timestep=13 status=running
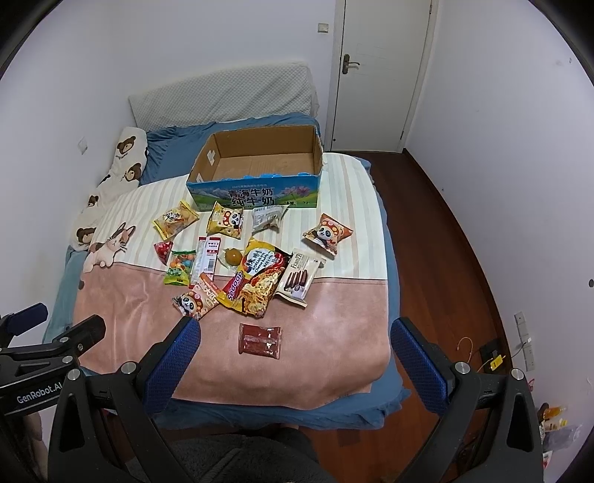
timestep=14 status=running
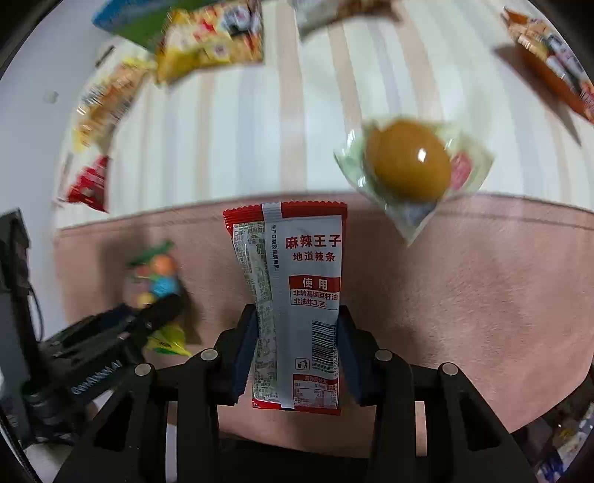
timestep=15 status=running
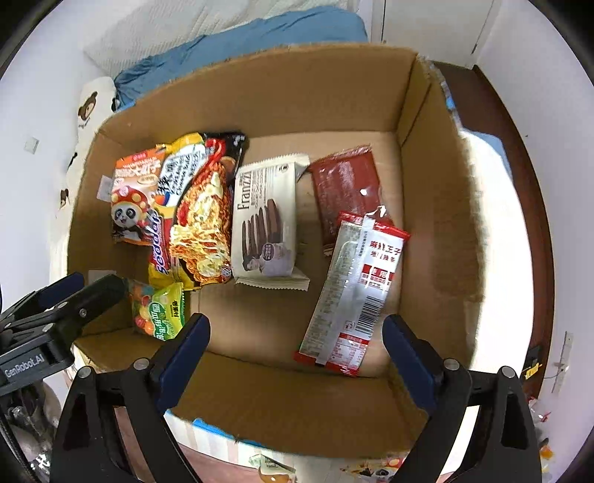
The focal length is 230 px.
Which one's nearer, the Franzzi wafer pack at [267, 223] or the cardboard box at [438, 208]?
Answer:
The cardboard box.
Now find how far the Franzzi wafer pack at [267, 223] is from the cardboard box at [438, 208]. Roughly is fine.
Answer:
5 inches.
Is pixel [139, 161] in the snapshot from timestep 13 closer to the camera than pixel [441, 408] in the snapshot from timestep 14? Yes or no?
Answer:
No.
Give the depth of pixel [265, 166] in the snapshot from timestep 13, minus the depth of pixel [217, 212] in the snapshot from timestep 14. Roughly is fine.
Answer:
19 inches.
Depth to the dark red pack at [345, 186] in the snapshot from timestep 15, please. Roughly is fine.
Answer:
7 inches.
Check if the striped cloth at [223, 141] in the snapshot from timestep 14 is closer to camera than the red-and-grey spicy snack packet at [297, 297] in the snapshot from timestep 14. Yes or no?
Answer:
No.
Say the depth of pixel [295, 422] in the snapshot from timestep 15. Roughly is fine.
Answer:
5 inches.
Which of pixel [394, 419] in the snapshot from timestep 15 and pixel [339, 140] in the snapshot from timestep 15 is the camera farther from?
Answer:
Pixel [339, 140] in the snapshot from timestep 15.
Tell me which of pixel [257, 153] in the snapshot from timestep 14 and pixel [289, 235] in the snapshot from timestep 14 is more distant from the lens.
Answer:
Pixel [257, 153] in the snapshot from timestep 14.
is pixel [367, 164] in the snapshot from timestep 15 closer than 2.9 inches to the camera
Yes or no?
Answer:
No.
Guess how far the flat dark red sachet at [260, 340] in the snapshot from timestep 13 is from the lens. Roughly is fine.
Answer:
14 inches.
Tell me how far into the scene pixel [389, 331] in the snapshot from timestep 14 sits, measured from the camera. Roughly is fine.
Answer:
6 inches.
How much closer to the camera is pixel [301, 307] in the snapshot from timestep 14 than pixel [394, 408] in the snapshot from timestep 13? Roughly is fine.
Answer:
17 inches.
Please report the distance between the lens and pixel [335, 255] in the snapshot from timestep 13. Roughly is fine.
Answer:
17 inches.
